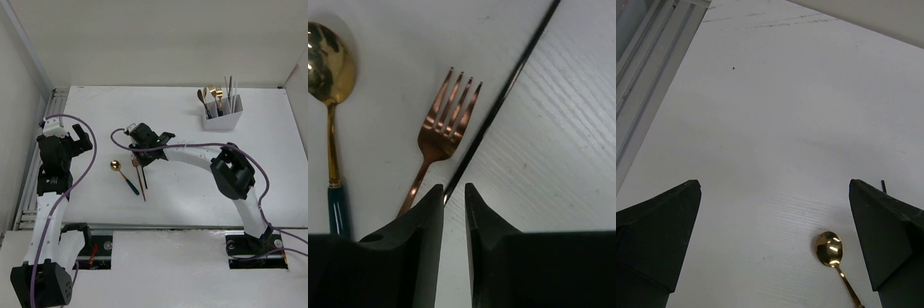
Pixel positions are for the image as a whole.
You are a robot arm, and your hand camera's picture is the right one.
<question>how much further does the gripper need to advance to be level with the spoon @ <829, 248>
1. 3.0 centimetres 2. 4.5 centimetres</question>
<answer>1</answer>
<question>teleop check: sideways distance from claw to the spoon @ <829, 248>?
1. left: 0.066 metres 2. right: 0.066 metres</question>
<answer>2</answer>
